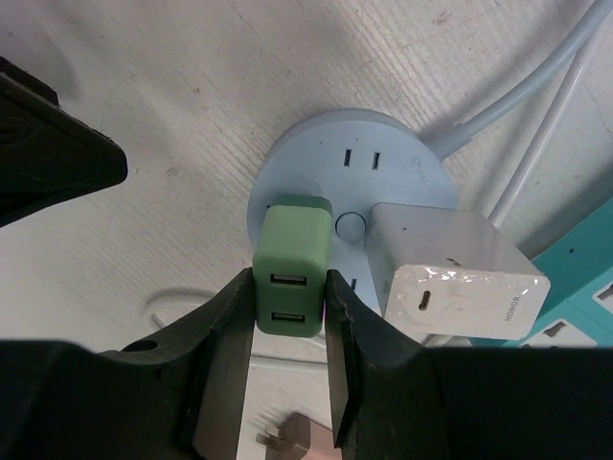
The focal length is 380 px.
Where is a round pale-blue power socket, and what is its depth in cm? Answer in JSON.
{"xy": [358, 158], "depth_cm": 16.6}
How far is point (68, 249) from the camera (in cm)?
22.5
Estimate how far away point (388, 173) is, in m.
0.169
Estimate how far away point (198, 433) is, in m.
0.066
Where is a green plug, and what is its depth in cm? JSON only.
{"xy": [292, 251], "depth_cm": 12.8}
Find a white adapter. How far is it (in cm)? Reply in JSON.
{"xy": [450, 277], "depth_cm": 12.8}
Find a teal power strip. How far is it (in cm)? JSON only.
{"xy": [576, 316], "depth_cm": 18.1}
